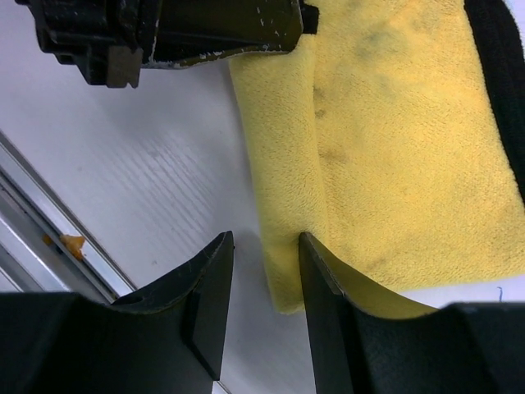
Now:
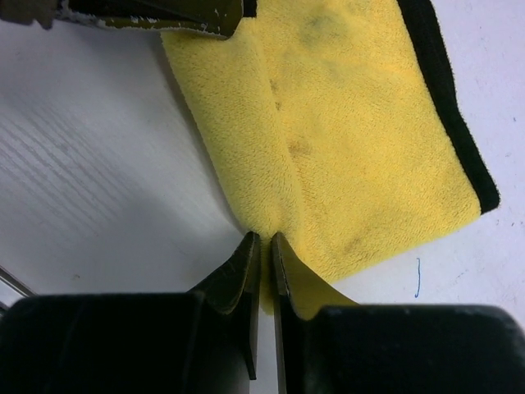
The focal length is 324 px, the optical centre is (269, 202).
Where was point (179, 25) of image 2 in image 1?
[242, 50]
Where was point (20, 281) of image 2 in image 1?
[115, 261]
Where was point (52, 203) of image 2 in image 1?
[142, 199]
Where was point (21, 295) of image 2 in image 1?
[114, 272]
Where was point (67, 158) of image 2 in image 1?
[155, 163]
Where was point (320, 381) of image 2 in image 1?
on the gripper
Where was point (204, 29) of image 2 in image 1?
[266, 49]
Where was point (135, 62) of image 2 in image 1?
[212, 83]
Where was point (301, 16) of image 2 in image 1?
[363, 33]
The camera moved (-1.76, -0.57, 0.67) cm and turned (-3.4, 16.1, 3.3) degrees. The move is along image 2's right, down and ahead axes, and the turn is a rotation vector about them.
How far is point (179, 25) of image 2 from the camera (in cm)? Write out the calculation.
Match in image 1: (242, 50)
Lens distortion: small
With the camera's turn undone = (242, 50) rotated by (3.4, -16.1, -3.3) degrees = (132, 18)
Disparity in x = 132 - 179 = -47 px
Pixels from centre = 132 - 269 = -137 px
Depth = (focal length · move right - pixels from centre · move ahead) / disparity = (324 · (-1.76) - (-137) · 0.67) / (-47) = (-570.24 - (-91.79)) / (-47) = -478.45 / (-47) = 10.2 cm
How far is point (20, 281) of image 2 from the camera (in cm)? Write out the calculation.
Match in image 1: (115, 261)
Lens distortion: small
With the camera's turn undone = (115, 261) rotated by (3.4, -16.1, -3.3) degrees = (-11, 264)
Disparity in x = -11 - 20 = -31 px
Pixels from centre = -11 - 269 = -280 px
Depth = (focal length · move right - pixels from centre · move ahead) / disparity = (324 · (-1.76) - (-280) · 0.67) / (-31) = (-570.24 - (-187.6)) / (-31) = -382.64 / (-31) = 12.3 cm
